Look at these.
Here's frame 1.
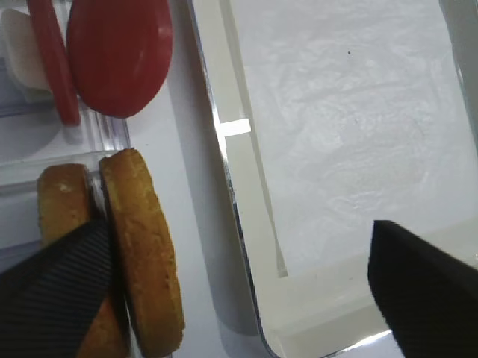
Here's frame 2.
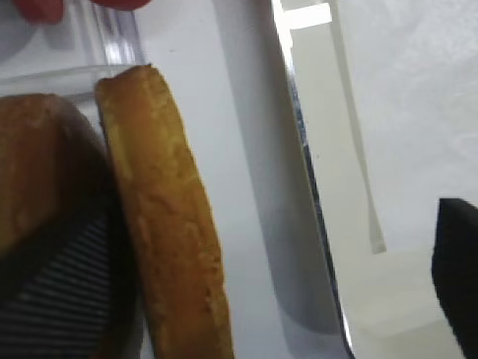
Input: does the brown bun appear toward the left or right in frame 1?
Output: left
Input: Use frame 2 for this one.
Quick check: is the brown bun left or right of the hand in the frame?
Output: left
